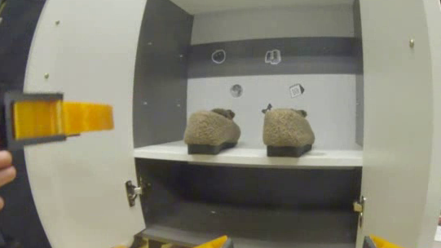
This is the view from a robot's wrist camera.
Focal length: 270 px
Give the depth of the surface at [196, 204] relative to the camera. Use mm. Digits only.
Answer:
680
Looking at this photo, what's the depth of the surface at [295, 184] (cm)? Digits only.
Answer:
64.7
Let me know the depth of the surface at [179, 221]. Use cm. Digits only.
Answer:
57.0
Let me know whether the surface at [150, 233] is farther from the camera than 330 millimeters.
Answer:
yes
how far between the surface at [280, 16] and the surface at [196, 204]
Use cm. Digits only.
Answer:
62.8
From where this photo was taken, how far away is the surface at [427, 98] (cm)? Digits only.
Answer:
14.0
